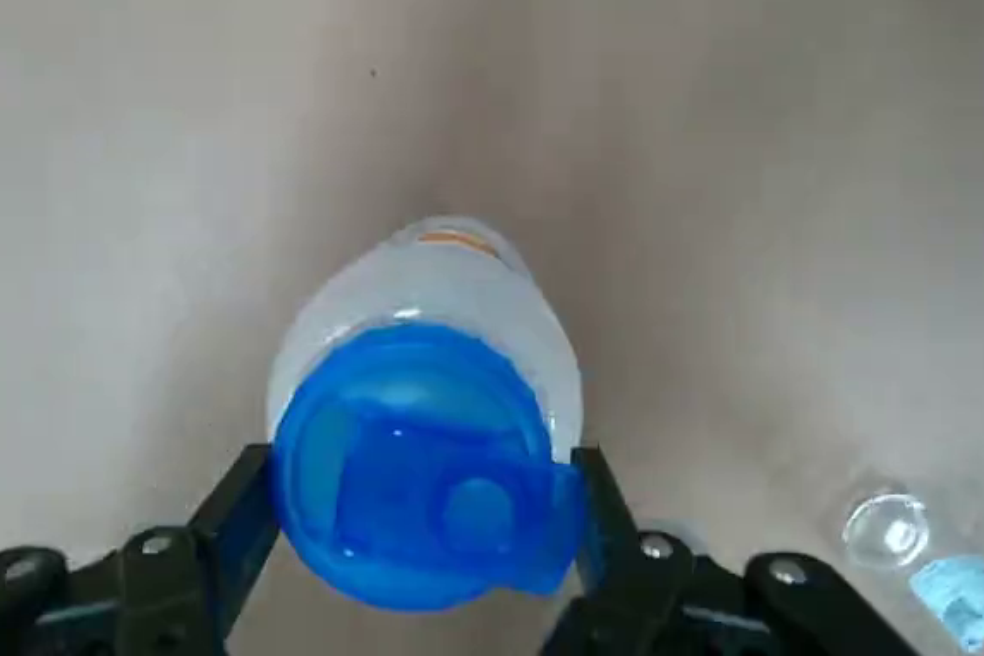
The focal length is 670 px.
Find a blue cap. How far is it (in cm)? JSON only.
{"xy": [423, 497], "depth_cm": 13.6}
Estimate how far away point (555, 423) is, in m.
0.154
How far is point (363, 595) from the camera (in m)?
0.144
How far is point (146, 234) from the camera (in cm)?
40.6
